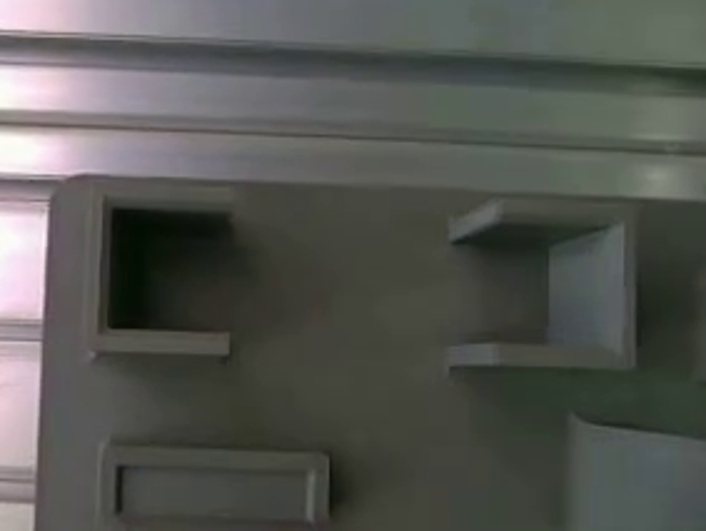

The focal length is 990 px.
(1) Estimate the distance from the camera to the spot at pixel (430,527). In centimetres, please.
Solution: 26.7 centimetres
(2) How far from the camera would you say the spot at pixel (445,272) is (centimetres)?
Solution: 27.4 centimetres
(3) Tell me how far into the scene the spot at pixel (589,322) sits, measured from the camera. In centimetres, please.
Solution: 25.3 centimetres
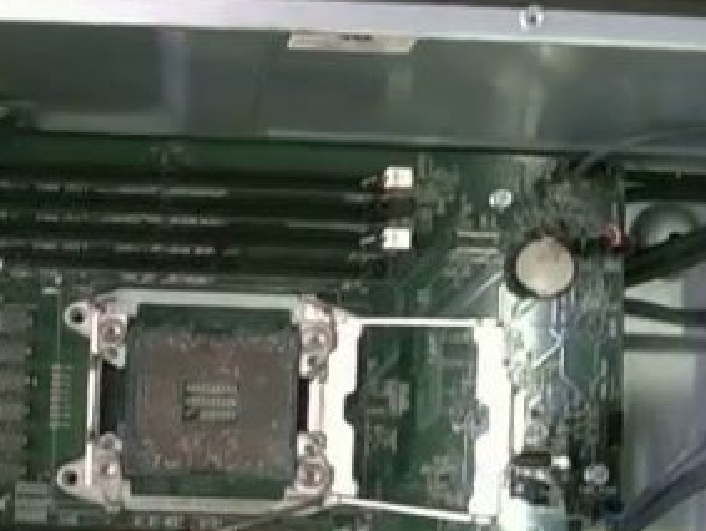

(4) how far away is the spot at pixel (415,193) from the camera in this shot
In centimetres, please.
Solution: 35.5 centimetres
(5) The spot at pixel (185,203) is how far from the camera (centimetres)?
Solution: 34.0 centimetres
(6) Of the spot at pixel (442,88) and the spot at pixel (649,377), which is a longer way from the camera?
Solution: The spot at pixel (649,377)
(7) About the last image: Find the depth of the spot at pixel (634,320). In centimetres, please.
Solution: 38.4 centimetres
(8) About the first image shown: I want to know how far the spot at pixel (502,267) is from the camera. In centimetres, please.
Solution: 27.7 centimetres
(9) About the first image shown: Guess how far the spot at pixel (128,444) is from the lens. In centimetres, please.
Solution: 25.1 centimetres
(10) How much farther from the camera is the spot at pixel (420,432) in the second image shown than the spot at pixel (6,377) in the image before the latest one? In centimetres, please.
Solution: 9.3 centimetres
